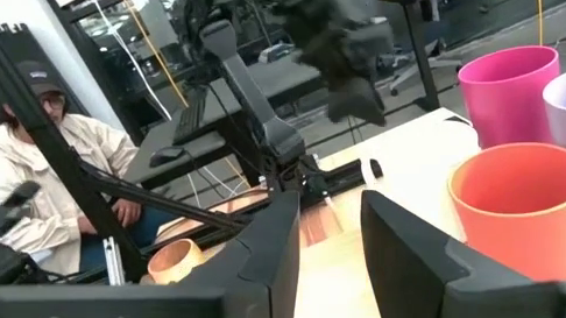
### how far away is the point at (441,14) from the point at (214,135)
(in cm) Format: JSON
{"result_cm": 328.4}

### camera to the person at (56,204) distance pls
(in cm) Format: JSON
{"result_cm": 149.1}

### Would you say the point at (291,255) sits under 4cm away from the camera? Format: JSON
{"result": false}

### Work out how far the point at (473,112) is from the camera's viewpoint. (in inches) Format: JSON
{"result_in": 12.8}

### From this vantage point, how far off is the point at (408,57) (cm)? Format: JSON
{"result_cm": 360.5}

